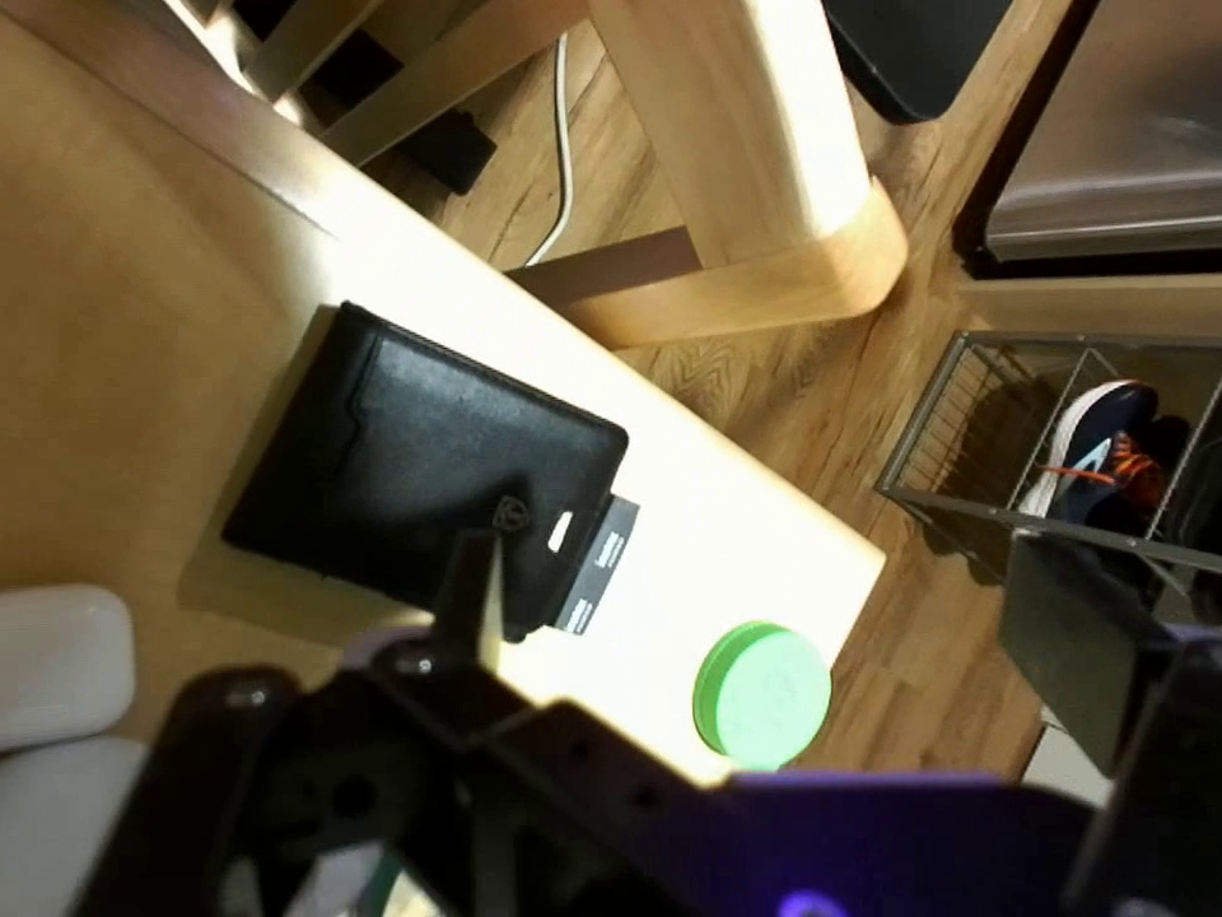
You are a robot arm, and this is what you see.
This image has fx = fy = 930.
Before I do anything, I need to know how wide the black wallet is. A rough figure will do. 84 mm
